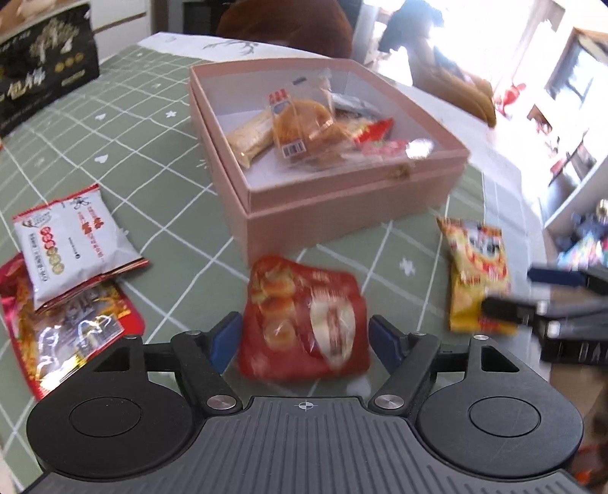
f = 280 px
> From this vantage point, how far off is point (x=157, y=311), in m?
about 0.158m
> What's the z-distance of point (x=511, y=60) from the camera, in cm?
about 256.6cm
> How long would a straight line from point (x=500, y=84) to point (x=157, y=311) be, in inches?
about 188.7in
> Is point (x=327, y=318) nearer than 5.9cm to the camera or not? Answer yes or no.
no
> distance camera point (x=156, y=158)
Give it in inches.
about 9.2in
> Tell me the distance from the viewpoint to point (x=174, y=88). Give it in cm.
about 31.7cm
